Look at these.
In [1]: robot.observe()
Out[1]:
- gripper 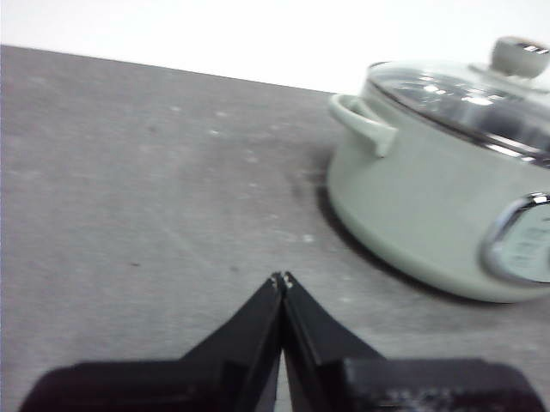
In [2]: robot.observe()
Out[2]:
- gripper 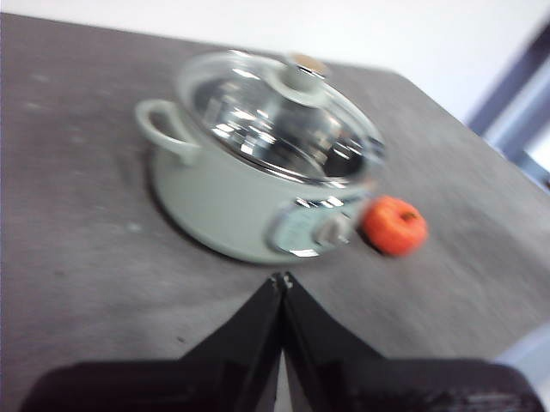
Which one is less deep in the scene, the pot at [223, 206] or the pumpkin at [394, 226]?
the pot
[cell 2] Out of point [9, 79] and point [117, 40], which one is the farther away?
point [117, 40]
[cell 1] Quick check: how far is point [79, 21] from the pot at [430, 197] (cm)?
roughly 64.4 cm
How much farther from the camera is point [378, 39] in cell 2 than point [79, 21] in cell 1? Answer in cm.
43.5 cm
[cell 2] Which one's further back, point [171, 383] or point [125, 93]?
point [125, 93]
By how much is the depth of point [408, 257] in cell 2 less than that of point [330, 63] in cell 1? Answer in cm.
26.3 cm
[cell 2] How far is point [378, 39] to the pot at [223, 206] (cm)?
roughly 91.4 cm
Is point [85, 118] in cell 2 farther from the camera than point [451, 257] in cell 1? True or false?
true
